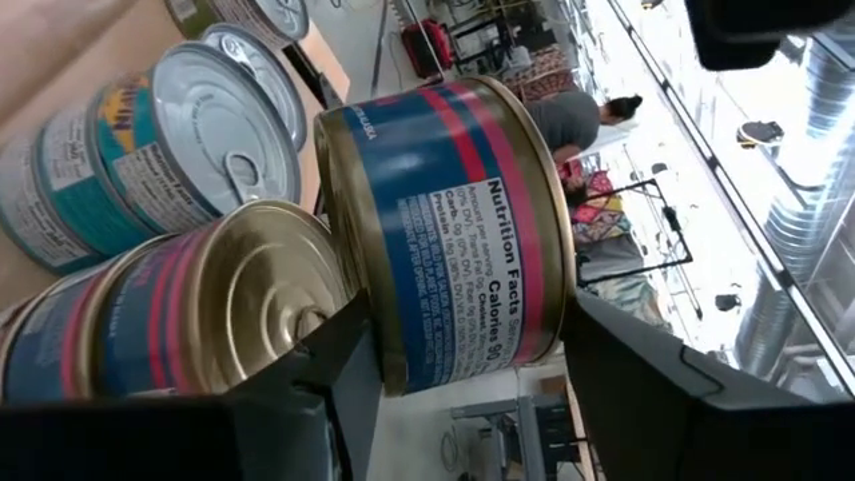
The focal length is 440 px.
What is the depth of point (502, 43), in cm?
465.2
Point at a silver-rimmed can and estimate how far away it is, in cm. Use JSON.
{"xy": [227, 38], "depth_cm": 25.2}
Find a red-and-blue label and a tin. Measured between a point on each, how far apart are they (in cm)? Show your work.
Red-and-blue label: pixel (449, 189), depth ≈ 8.9 cm
Tin: pixel (449, 218), depth ≈ 8.9 cm
Difference across the image ≈ 0.6 cm
Depth difference = 8.9 − 8.9 = 0.0 cm
Straight-line distance = √(difference across the image² + depth difference²) = √(0.6² + 0.0²) = 0.6 cm
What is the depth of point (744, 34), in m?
0.08
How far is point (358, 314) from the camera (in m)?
0.09
